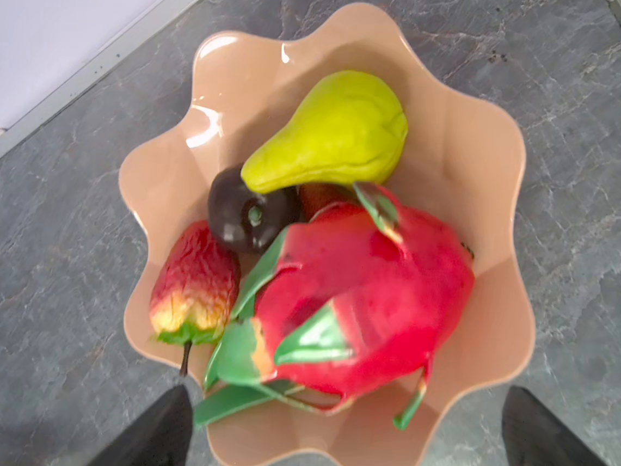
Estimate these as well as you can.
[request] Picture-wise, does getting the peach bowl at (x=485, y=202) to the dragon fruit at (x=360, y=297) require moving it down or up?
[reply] down
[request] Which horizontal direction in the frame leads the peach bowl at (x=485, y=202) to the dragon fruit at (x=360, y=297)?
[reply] left
